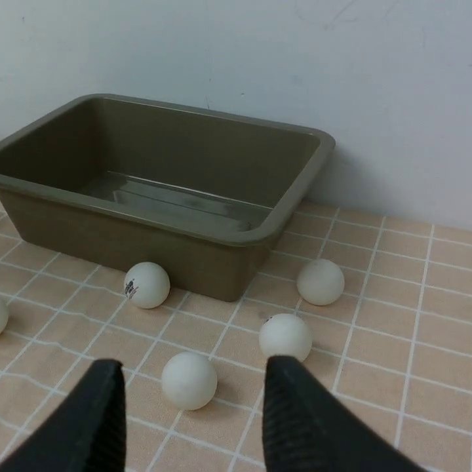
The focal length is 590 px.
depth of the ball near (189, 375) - 16.3 inches
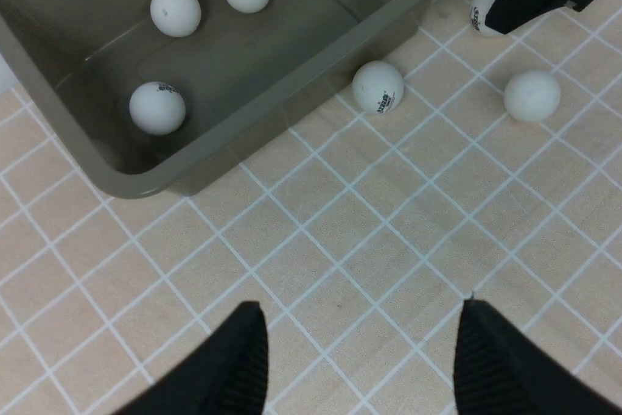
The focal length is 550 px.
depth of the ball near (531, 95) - 15.7 inches
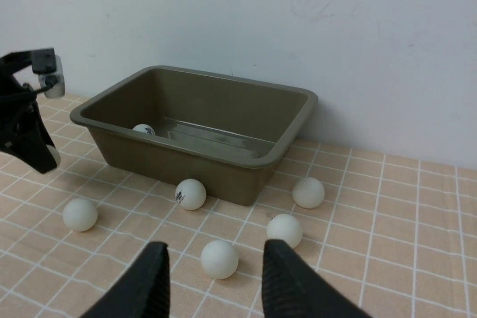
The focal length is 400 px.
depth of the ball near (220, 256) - 16.3 inches
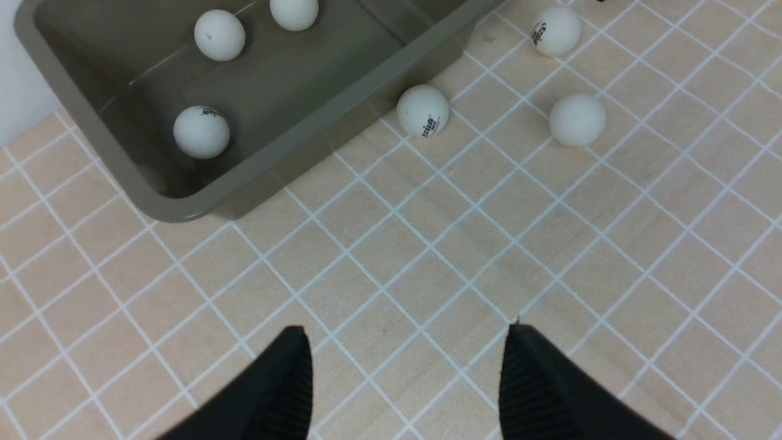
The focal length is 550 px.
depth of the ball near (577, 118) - 15.7 inches
